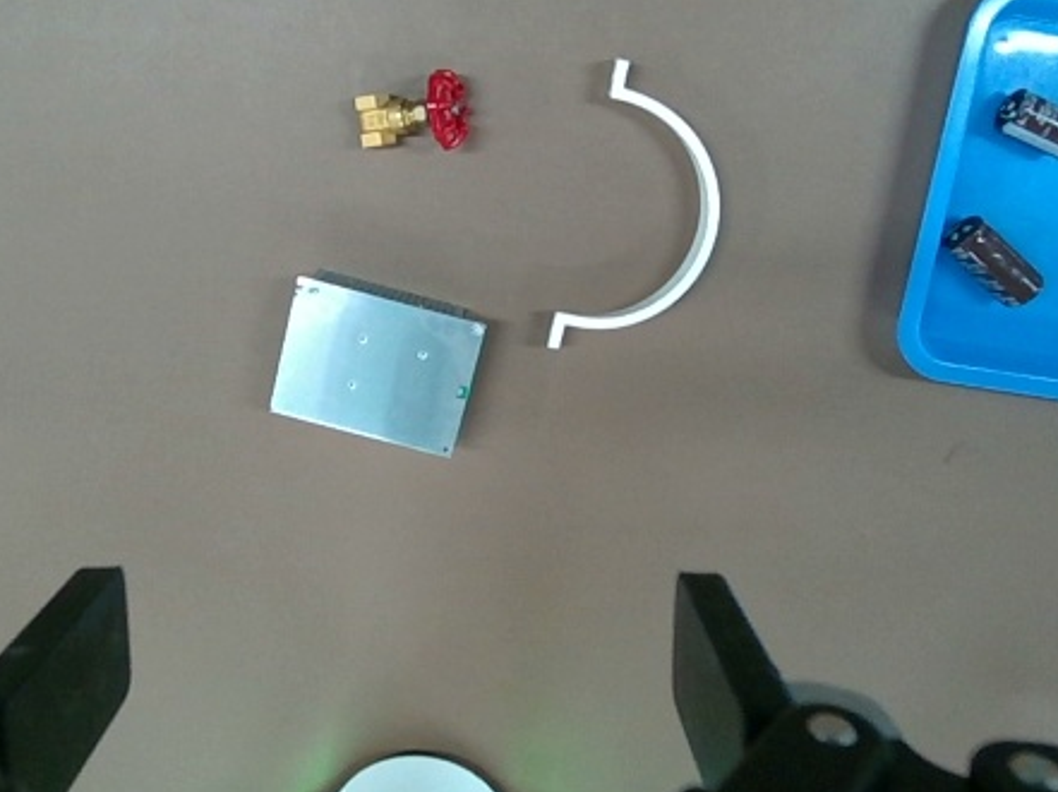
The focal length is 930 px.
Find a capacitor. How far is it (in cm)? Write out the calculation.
Pixel: (975, 243)
Edges: (956, 224), (1030, 299)
Size in pixels = sqrt((1030 - 956)^2 + (299 - 224)^2) = 105 px
Physical size: about 6.7 cm
Distance from the camera = focal length * physical size / size in pixels = 930 * 6.7 / 105 = 59.3 cm
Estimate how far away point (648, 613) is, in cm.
69.1
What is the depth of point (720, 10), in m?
0.612
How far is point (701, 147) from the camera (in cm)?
60.3
